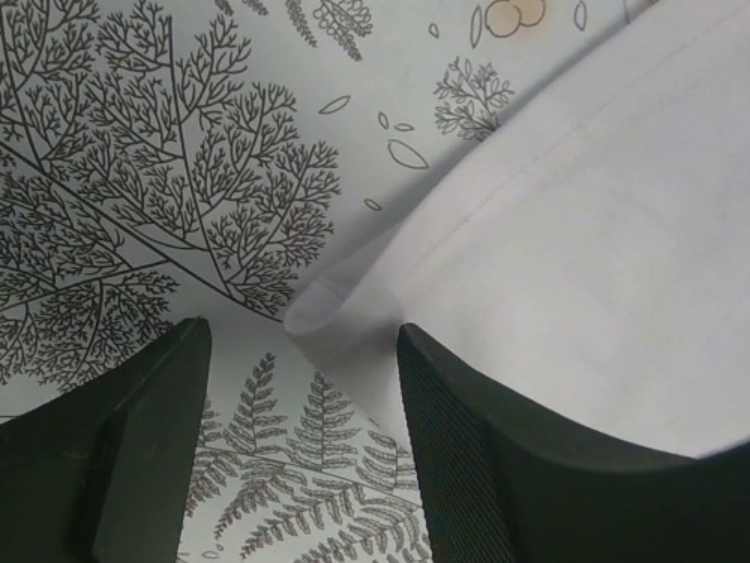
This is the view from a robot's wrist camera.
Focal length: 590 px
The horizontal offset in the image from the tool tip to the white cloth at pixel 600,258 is 8.0 cm right.
